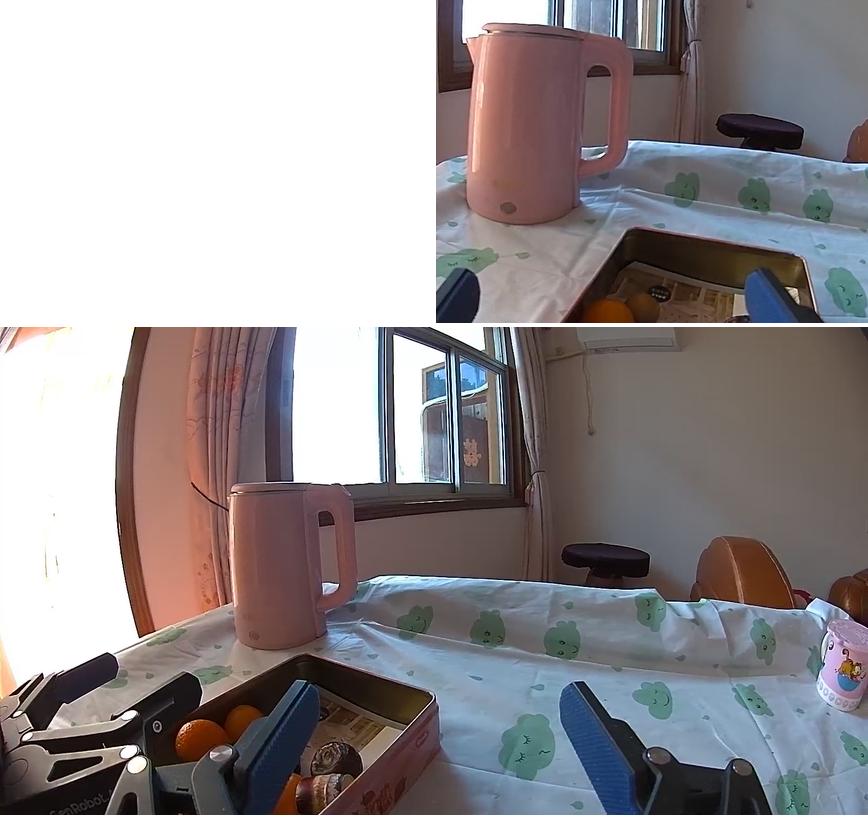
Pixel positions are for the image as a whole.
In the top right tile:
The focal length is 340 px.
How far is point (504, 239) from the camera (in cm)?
32.8
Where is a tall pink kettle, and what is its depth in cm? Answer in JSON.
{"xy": [531, 129], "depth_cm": 34.6}
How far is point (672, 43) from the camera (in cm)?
225.4
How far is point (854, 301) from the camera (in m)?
0.233
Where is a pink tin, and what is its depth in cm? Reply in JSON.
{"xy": [706, 246], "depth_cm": 26.3}
